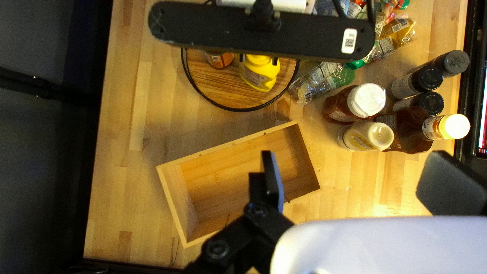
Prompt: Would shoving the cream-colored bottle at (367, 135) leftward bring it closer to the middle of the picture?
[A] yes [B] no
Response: A

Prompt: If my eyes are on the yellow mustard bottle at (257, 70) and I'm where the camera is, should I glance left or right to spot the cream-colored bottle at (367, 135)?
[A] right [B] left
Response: A

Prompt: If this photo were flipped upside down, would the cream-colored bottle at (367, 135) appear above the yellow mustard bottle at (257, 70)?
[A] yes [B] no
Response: A

